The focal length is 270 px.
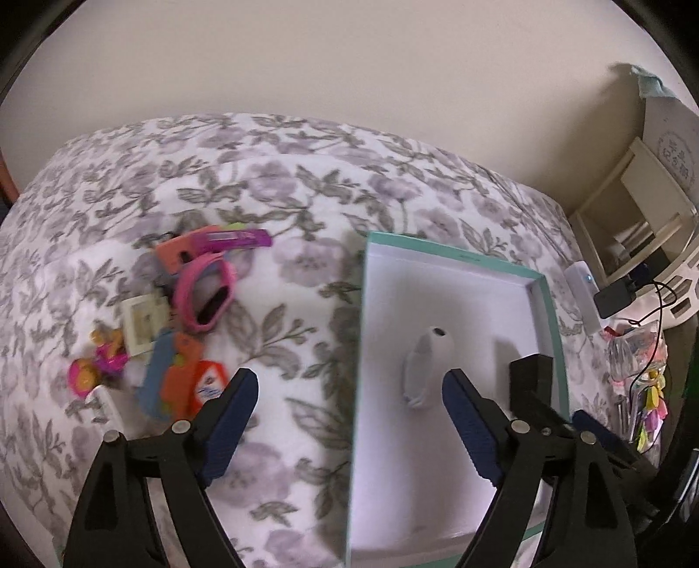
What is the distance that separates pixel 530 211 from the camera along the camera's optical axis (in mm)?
384

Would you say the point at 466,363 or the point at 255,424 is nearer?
the point at 255,424

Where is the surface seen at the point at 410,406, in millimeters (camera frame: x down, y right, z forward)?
(88, 51, 206)

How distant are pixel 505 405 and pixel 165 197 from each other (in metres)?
0.448

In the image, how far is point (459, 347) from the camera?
9.35 inches

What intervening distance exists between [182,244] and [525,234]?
0.444 metres

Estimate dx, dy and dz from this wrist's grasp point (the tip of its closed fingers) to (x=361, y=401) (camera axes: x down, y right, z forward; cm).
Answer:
(4.5, 1.0, 7.1)

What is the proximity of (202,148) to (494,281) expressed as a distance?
1.438 ft

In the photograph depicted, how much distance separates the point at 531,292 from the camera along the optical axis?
28.9 cm

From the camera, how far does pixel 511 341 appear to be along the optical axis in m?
0.252

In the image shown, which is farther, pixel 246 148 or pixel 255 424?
pixel 246 148

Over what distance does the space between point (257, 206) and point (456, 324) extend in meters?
0.242

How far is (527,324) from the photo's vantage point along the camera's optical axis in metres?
0.266

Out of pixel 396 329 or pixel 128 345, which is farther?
pixel 396 329

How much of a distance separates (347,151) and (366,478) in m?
0.390

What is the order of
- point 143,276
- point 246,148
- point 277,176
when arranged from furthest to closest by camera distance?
point 246,148
point 277,176
point 143,276

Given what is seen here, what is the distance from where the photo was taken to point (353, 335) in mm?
229

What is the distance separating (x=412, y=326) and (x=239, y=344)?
15.2 cm

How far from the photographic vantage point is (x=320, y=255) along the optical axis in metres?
0.258

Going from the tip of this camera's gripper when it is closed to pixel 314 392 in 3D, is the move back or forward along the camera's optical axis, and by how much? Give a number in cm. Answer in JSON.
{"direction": "forward", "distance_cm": 7.1}

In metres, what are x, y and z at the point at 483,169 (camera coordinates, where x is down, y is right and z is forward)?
(-0.238, 0.246, 0.403)

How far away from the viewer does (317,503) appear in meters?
0.161

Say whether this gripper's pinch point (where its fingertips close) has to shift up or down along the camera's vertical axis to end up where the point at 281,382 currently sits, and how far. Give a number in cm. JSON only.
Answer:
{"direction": "down", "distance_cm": 3.0}

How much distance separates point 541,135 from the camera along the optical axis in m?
0.340

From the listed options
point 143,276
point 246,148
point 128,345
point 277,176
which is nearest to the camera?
point 128,345

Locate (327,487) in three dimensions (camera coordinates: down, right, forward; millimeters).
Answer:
(143, -16, 169)

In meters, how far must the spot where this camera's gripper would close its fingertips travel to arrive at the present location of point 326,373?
0.085
